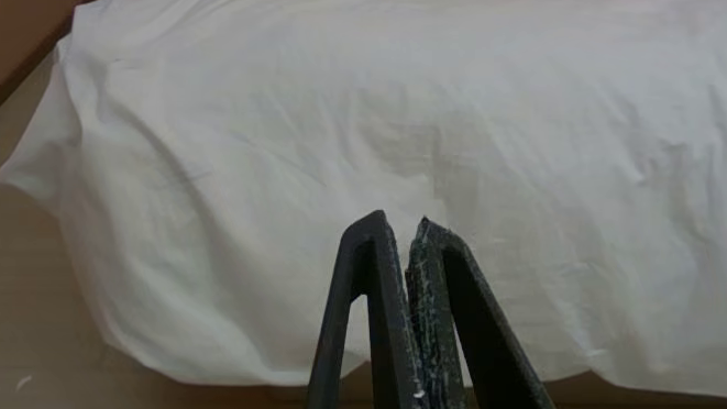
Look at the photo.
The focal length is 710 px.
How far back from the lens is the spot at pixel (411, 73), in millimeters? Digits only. 815
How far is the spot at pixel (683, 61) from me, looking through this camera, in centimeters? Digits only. 84.3
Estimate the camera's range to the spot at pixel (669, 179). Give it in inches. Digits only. 32.1
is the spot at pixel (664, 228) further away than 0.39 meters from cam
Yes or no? yes
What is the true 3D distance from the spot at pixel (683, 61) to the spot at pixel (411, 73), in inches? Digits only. 12.5
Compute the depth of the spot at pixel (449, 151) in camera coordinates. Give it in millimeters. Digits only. 805
